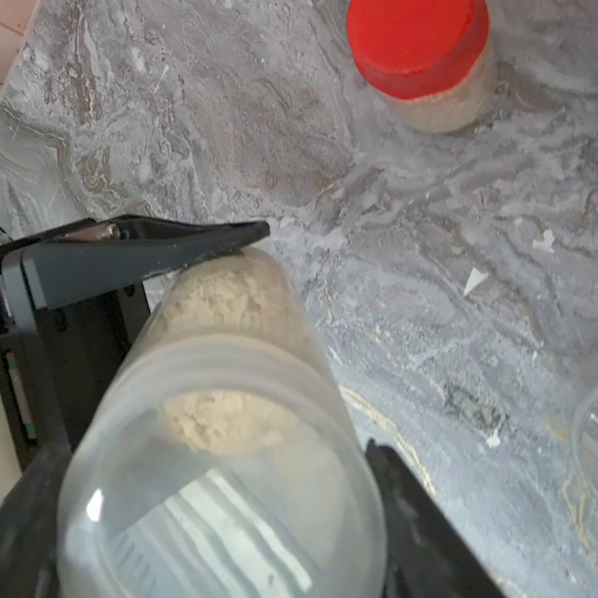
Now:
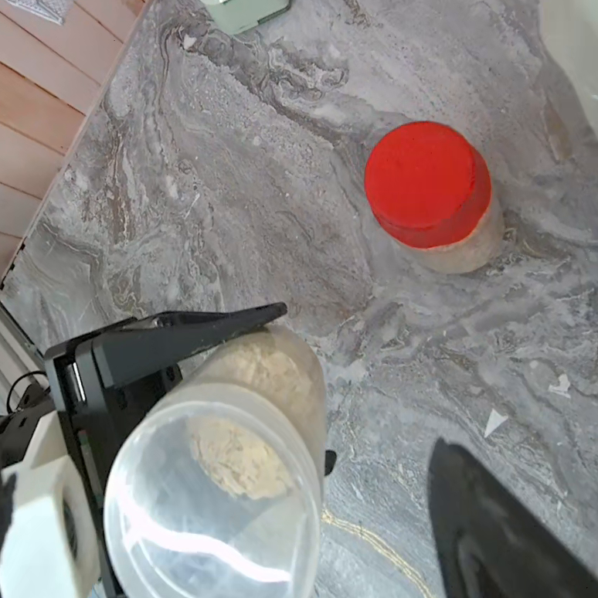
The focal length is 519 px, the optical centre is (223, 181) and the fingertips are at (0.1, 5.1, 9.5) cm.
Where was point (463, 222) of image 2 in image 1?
[454, 66]
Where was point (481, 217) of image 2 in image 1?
[474, 63]
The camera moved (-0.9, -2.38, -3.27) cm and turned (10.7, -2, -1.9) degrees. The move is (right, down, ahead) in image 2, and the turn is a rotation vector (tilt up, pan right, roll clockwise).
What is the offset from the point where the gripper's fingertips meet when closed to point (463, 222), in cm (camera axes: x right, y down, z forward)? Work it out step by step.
In image 1: (454, 66)
Lens distortion: small, but non-square pixels can throw off triangulation
Depth: about 30.0 cm
Right of the camera: about 13.9 cm
Down from the camera: about 2.2 cm
Offset = (right, down, depth) - fingertips = (13.9, 2.2, 30.0) - (0.1, 5.1, 9.5) = (13.8, -2.9, 20.5) cm
Would the fingertips close on that exact spot? no
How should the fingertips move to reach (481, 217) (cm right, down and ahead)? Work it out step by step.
In image 1: (474, 63)
Lens distortion: small, but non-square pixels can throw off triangulation
Depth: about 30.8 cm
Right of the camera: about 15.4 cm
Down from the camera: about 2.0 cm
Offset = (right, down, depth) - fingertips = (15.4, 2.0, 30.8) - (0.1, 5.1, 9.5) = (15.3, -3.1, 21.3) cm
Would the fingertips close on that exact spot? no
